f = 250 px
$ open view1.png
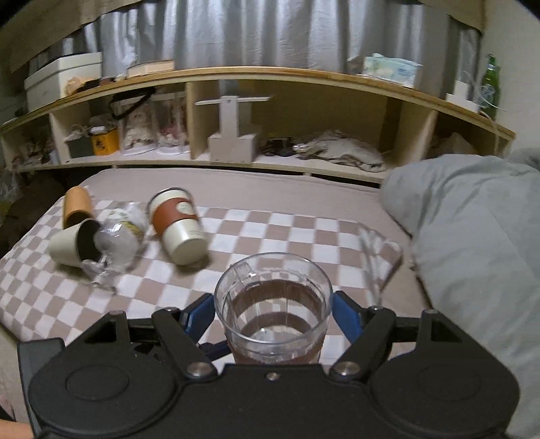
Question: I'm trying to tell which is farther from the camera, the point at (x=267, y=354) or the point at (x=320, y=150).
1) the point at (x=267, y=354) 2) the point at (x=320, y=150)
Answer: 2)

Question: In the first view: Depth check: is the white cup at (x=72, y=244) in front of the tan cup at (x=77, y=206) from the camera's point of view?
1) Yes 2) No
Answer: 1)

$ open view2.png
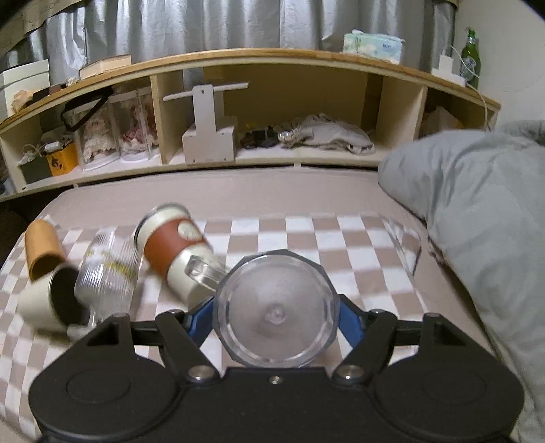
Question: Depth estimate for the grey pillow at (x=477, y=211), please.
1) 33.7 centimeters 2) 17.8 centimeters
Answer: 1)

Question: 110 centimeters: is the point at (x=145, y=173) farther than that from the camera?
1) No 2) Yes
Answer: 1)

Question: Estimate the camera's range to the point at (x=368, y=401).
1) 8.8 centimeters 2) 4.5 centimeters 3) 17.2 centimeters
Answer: 2)

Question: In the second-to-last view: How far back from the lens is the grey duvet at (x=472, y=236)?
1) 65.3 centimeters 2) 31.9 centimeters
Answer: 2)

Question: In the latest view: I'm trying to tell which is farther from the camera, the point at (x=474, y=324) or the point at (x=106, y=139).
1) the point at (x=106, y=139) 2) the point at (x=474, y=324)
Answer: 1)

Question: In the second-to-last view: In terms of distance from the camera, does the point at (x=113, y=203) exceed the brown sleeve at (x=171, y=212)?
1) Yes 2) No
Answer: 1)

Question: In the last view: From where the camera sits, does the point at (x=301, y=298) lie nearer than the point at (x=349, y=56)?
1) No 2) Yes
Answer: 2)

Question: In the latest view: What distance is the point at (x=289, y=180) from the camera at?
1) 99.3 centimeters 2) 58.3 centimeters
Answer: 2)

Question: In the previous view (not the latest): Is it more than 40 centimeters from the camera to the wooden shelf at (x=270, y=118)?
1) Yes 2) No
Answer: 1)

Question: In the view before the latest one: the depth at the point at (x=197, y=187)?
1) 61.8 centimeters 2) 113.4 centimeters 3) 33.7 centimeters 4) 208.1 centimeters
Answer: 1)

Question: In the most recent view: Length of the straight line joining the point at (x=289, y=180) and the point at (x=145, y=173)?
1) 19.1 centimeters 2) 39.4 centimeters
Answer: 2)

